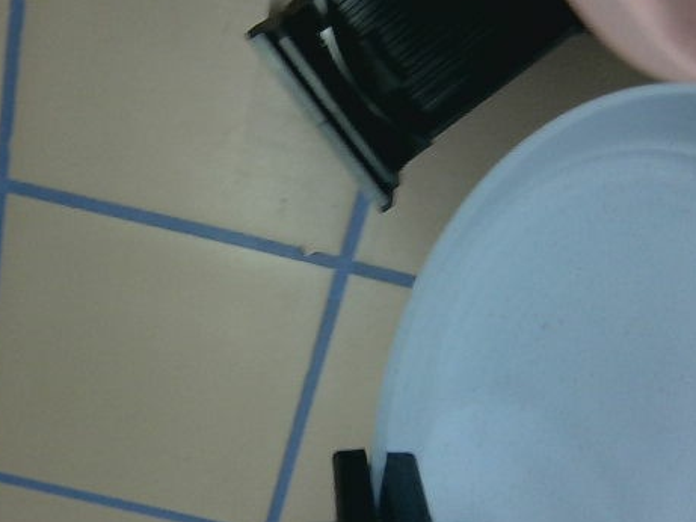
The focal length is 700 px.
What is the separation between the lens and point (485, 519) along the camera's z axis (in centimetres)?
19.8

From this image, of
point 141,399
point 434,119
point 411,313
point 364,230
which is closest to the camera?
point 411,313

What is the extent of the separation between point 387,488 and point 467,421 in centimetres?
6.3

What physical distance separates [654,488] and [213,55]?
33.4cm

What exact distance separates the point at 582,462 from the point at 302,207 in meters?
0.28

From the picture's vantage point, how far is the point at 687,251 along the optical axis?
0.21m

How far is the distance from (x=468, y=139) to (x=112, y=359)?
0.29 m

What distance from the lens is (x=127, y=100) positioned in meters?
0.43

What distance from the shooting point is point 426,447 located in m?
0.19

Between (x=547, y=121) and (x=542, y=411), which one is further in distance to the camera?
(x=547, y=121)

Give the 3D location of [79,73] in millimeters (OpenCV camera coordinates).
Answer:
(-168, -118, 429)

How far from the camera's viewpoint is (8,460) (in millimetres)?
538

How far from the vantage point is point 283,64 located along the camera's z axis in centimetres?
35.5

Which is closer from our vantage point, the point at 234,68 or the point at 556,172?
the point at 556,172

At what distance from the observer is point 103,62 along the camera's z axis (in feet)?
1.40

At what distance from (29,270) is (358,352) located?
0.778 ft

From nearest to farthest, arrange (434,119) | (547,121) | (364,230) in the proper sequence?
1. (434,119)
2. (547,121)
3. (364,230)

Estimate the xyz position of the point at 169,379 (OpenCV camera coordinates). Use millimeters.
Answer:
(-130, 87, 509)

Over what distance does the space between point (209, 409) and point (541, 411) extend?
356 millimetres

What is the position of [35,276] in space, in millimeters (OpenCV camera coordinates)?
(-218, 11, 480)

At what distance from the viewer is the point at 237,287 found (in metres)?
0.48

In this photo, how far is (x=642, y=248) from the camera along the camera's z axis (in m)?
0.21

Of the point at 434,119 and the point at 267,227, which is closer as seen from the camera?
the point at 434,119
